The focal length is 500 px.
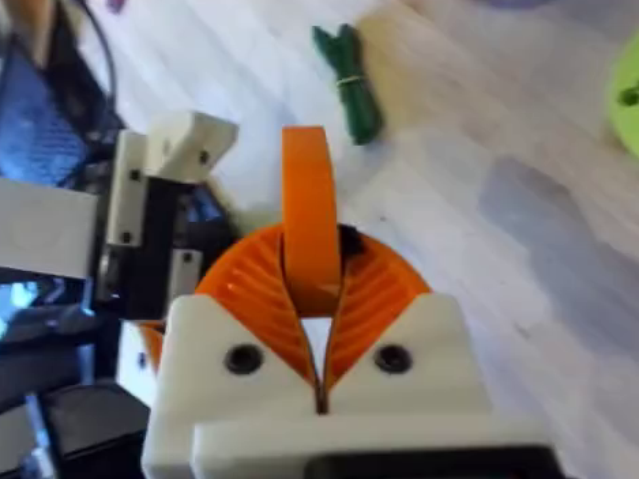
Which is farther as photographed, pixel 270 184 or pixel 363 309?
pixel 270 184

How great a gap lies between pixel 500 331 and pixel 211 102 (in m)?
0.41

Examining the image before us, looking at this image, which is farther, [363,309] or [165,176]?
[165,176]

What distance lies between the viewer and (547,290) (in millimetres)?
321

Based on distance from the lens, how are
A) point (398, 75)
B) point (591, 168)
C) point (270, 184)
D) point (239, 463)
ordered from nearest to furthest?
point (239, 463) → point (591, 168) → point (398, 75) → point (270, 184)

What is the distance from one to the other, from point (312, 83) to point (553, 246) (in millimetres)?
265

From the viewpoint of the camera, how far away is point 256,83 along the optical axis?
0.53 meters

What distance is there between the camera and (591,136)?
306mm

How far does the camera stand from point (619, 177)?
0.967 feet

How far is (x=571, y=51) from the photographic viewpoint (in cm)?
31.5

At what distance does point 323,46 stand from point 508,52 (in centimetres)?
16.3

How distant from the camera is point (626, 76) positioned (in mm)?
276

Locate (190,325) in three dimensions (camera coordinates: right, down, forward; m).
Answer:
(-0.035, 0.023, 0.135)

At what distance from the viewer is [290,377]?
0.12 metres

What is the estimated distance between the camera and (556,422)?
315 millimetres

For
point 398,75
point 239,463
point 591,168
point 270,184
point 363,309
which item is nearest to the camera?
point 239,463

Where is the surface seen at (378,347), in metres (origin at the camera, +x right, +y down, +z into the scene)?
(0.015, 0.028, 0.127)

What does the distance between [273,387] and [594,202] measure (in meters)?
0.26

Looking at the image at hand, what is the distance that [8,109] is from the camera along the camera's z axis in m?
1.15

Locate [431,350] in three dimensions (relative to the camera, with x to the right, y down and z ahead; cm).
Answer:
(2.8, 2.8, 12.7)

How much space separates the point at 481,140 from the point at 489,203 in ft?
0.15

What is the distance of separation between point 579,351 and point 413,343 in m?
0.23

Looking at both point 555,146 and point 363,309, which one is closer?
point 363,309
